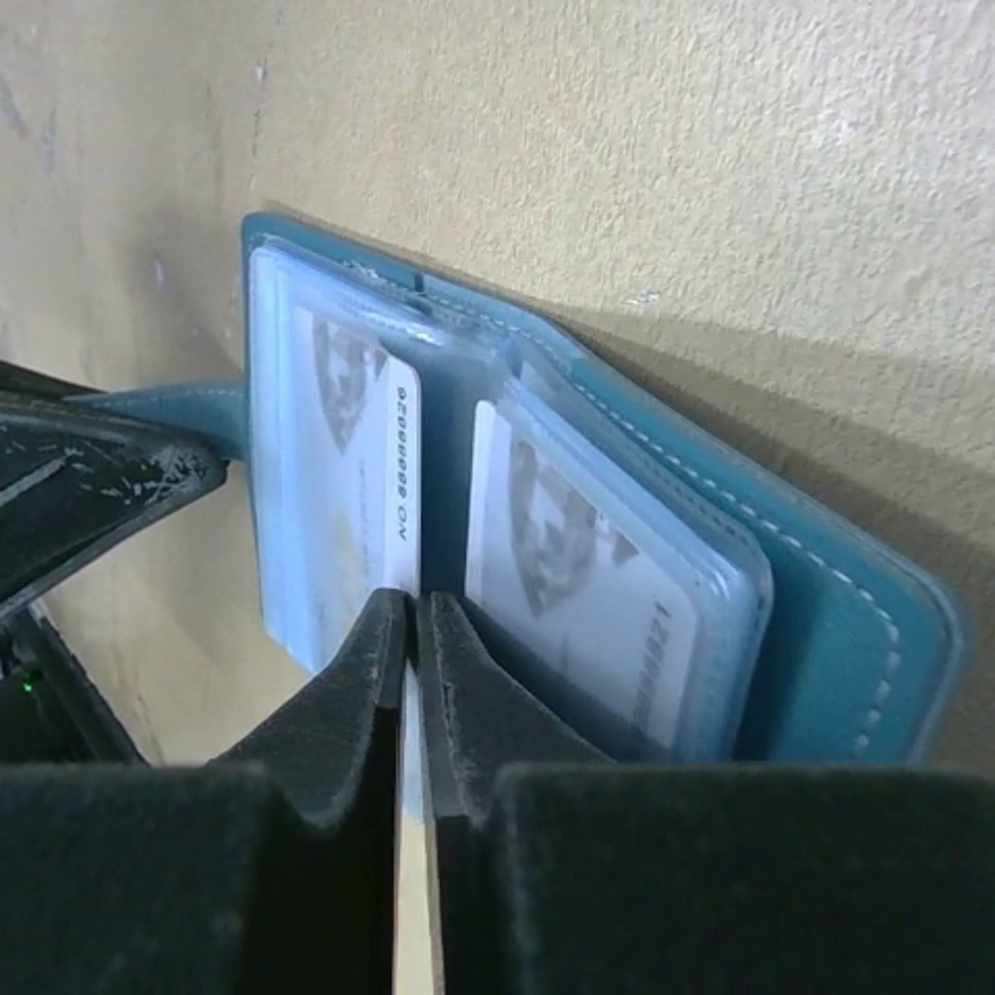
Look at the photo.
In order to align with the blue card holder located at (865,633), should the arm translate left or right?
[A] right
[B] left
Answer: [A]
